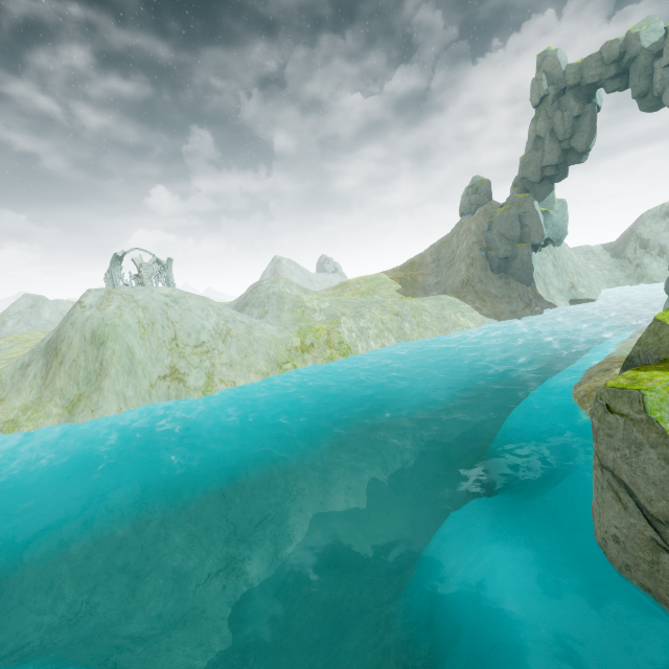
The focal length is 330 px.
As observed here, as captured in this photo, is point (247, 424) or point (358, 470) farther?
point (247, 424)

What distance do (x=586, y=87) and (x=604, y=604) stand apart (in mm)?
50389

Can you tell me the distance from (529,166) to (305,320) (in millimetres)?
35833

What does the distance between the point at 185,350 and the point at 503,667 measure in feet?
82.7

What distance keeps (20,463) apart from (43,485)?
2.76 meters

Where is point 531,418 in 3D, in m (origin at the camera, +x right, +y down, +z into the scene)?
(10.77, 4.60, 18.28)

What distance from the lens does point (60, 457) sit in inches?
816

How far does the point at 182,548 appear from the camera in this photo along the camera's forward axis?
17.3 m

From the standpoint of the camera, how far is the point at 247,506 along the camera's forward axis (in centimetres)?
2002

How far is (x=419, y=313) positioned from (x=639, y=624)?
30539 mm

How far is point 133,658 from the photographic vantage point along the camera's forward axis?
1239cm

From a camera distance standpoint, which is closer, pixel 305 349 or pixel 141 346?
pixel 141 346

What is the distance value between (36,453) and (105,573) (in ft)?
31.6

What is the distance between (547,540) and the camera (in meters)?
9.66

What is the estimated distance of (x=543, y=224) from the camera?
141ft

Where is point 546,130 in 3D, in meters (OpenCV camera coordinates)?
(25.98, -25.09, 41.06)

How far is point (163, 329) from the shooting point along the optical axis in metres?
26.2

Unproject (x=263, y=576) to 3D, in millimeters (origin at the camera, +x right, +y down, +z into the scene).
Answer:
(-3589, 12310, 17016)

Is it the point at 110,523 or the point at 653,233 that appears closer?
the point at 110,523

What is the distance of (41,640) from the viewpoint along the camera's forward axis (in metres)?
14.3

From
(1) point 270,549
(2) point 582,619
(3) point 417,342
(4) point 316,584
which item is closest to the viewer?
(2) point 582,619

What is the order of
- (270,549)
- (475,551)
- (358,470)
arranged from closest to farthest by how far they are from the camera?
(475,551), (270,549), (358,470)

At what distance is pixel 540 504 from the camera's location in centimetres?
1149
